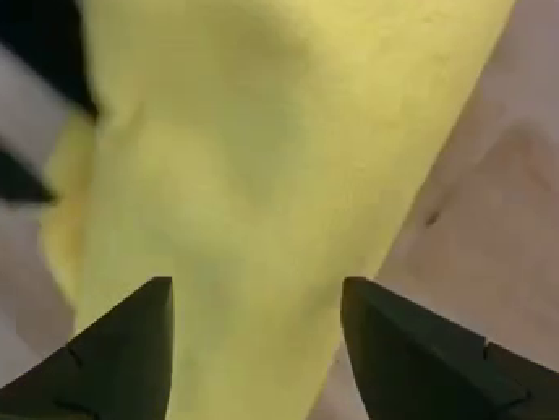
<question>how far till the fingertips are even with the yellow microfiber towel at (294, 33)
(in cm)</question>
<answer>3.3 centimeters</answer>
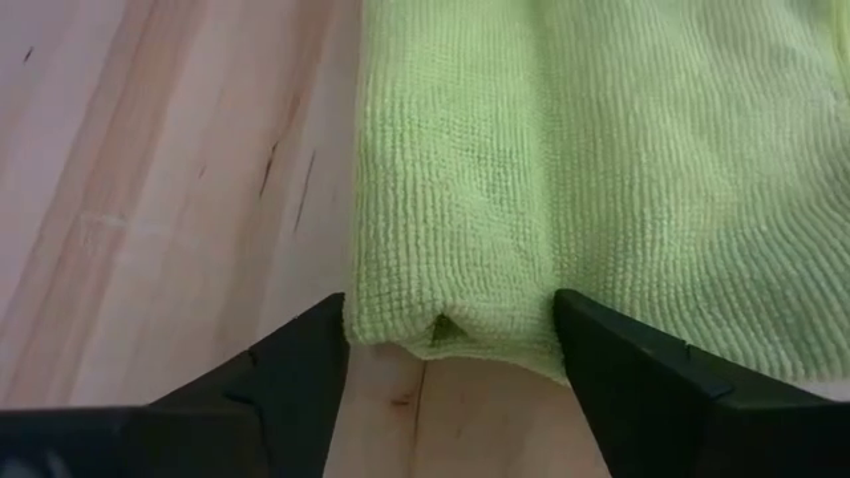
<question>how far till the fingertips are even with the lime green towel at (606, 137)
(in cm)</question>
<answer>2.7 centimeters</answer>
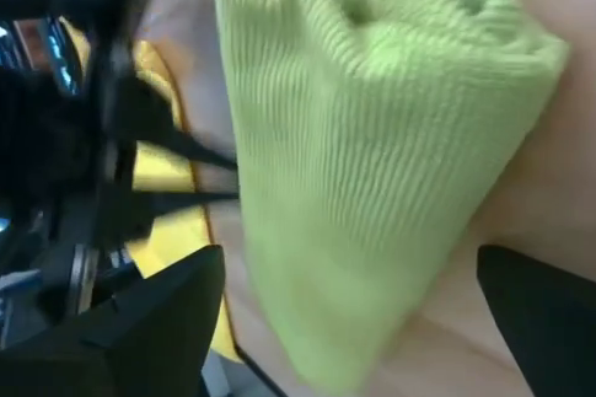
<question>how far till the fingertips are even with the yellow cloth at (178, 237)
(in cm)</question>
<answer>17.5 centimeters</answer>
